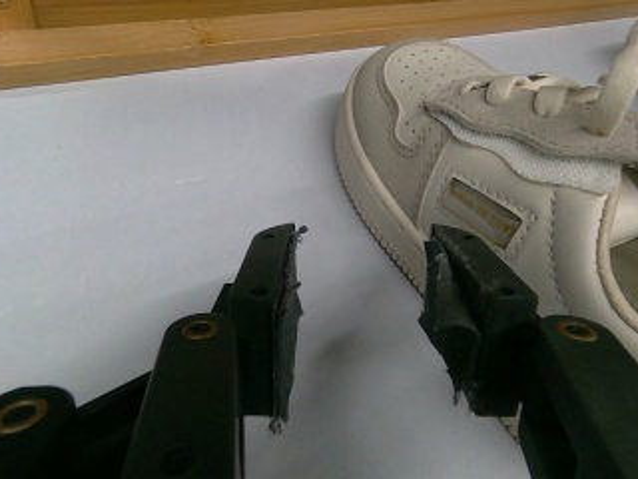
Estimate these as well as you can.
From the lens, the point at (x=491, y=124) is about 11.0 cm away.
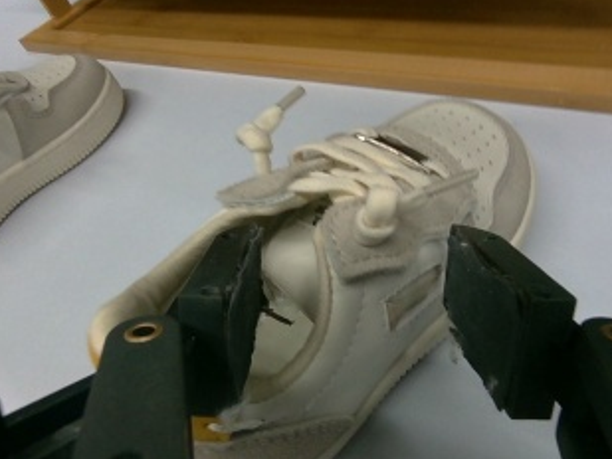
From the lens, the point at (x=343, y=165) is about 11.9 cm away.
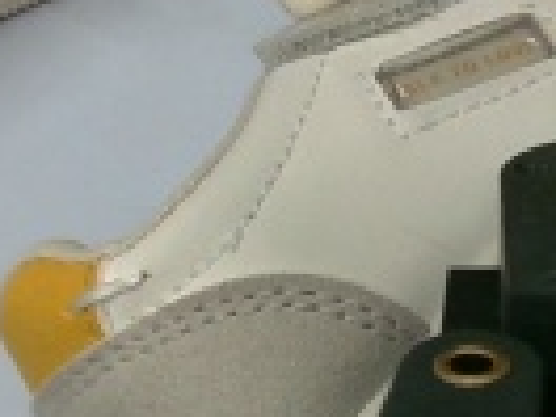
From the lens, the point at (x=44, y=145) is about 23.2 cm away.
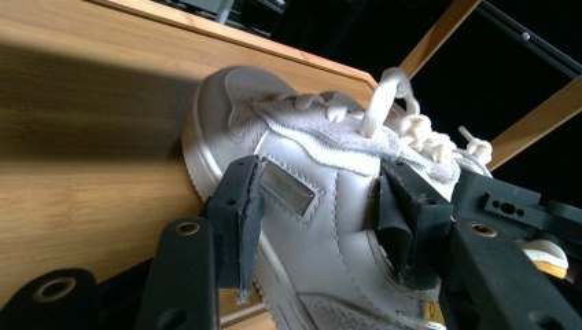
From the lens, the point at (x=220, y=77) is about 12.9 cm away.
